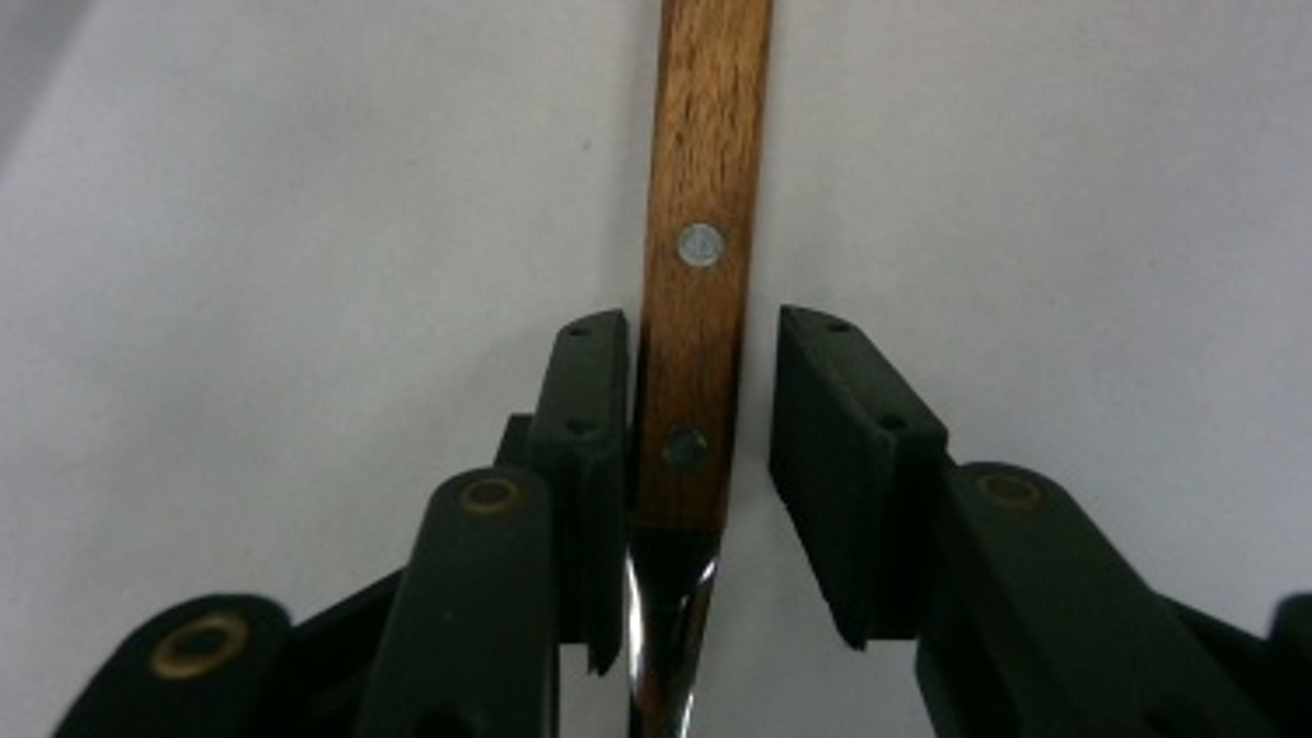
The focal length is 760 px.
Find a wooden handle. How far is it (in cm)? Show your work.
Position in the image: (673, 431)
Opposite edges: (652, 209), (750, 216)
Size in pixels = √((750 - 652)² + (216 - 209)²) = 98 px
Real size ≈ 1.2 cm
Distance from the camera = focal length · real size / size in pixels = 760 · 1.2 / 98 = 9.3 cm
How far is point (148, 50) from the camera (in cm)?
11.2
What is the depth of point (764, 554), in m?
0.11
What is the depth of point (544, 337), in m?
0.11
